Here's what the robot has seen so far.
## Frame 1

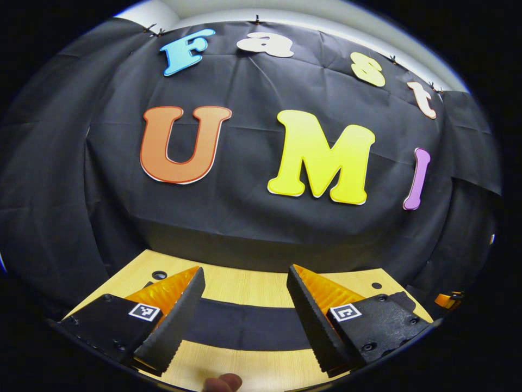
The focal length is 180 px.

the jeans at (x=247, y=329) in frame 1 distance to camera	0.305 m.
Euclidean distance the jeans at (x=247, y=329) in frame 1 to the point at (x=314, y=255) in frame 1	0.382 m.
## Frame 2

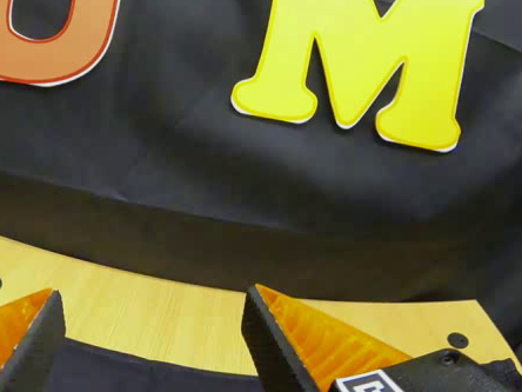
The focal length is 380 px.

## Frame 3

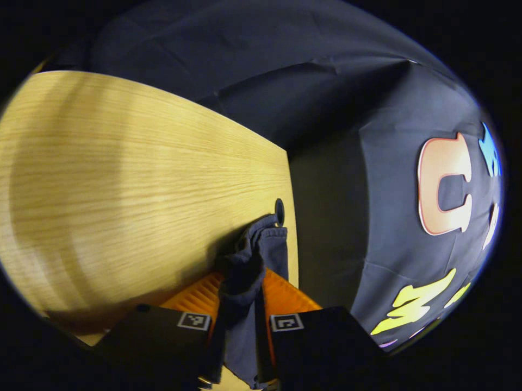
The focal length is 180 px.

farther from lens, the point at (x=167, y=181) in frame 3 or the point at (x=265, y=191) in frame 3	The point at (x=265, y=191) in frame 3.
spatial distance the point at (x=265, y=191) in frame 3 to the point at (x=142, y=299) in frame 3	0.224 m.
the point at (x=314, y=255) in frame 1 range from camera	0.585 m.
